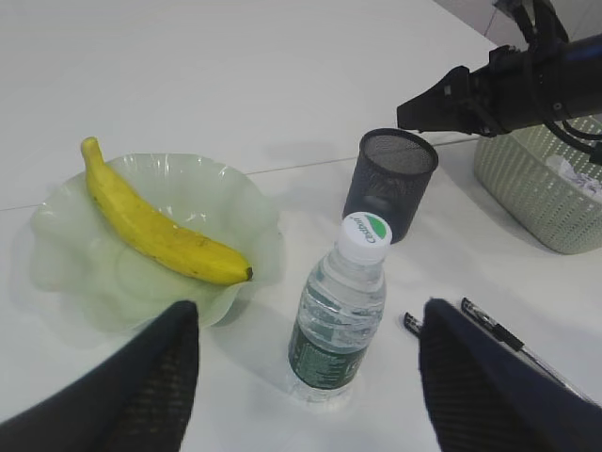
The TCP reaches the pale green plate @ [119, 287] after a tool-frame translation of 17 centimetres to the left, 15 centimetres down and 27 centimetres forward.
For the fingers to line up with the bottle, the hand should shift 2 centimetres to the right.
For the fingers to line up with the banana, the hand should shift 12 centimetres to the left.
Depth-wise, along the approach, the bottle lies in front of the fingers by 16 centimetres.
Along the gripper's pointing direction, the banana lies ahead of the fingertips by 29 centimetres.
